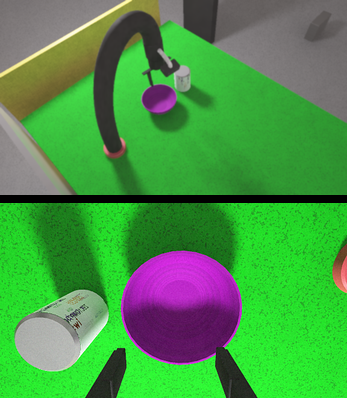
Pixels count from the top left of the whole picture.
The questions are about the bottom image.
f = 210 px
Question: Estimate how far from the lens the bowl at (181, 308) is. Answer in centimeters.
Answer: Roughly 32.5 cm from the viewpoint.

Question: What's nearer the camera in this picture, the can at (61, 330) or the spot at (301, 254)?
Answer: The can at (61, 330) is the nearer one.

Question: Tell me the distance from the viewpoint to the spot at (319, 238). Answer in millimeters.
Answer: Close to 295 mm.

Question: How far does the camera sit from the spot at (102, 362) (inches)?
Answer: 14.2 in, roughly.

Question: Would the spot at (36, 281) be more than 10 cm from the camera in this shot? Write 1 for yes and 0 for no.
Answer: 1

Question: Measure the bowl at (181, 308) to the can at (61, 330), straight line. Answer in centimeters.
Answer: 16.9 cm or so.

